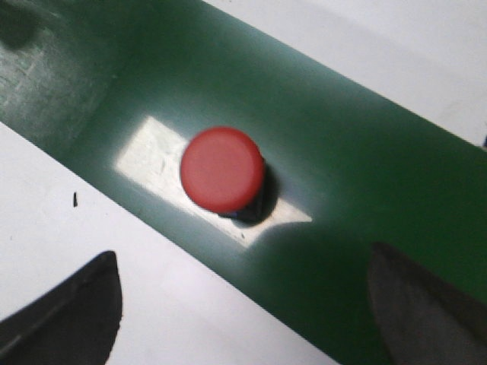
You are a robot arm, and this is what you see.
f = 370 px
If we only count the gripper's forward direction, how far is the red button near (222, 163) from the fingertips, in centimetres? 5.4 cm ahead.
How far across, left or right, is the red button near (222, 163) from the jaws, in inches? Should be 0.4 in left.
